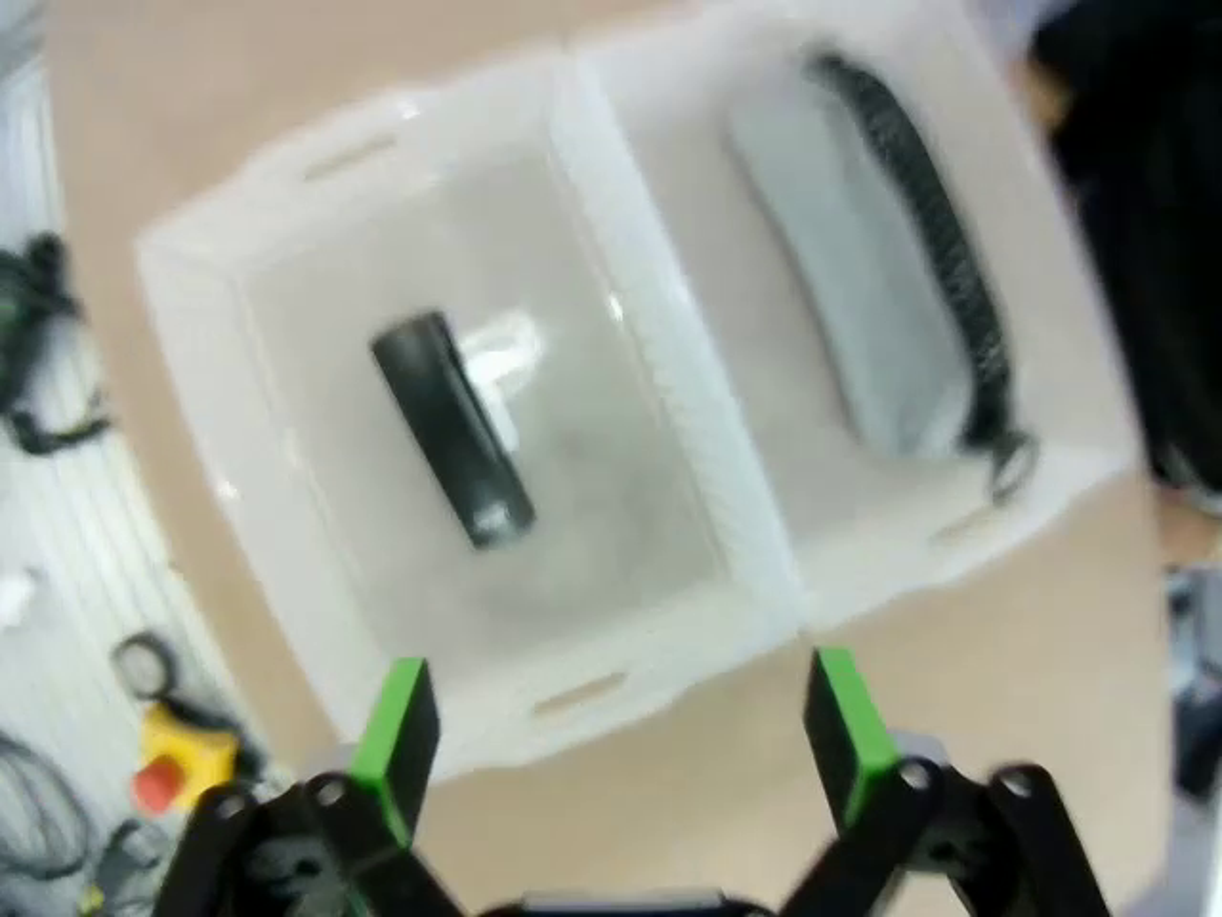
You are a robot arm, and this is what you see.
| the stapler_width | 3.4 centimeters |
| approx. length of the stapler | 11.2 centimeters |
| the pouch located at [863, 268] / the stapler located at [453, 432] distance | 20.4 centimeters |
